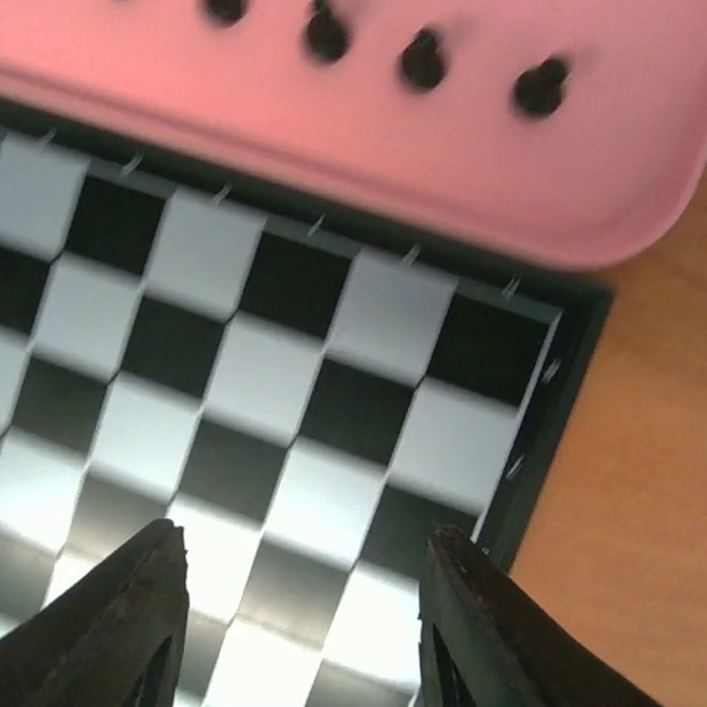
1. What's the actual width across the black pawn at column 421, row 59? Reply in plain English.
From the image, the width of the black pawn at column 421, row 59 is estimated at 1.5 centimeters.
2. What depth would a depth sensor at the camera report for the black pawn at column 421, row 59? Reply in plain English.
From the viewpoint of this photo, the black pawn at column 421, row 59 is 18.2 centimeters away.
